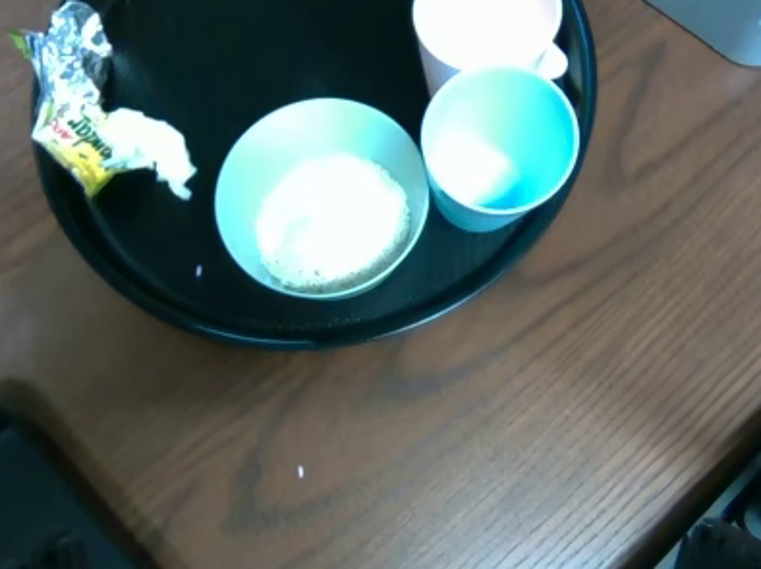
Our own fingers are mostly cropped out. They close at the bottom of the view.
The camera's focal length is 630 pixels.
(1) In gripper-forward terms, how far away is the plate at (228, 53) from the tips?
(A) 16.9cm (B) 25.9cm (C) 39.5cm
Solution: C
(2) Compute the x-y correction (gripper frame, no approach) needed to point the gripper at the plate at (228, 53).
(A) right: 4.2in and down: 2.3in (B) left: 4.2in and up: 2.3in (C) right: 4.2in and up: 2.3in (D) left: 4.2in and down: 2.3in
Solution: B
